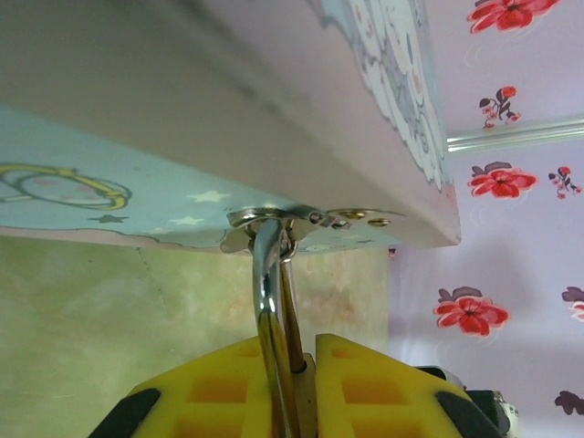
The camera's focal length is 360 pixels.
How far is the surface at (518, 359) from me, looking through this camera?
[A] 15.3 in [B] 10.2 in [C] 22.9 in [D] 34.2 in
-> C
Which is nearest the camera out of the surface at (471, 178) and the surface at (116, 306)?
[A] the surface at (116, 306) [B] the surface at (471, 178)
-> A
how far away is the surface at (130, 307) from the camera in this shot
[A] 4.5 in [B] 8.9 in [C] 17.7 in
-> A
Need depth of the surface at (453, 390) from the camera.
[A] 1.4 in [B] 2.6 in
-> B
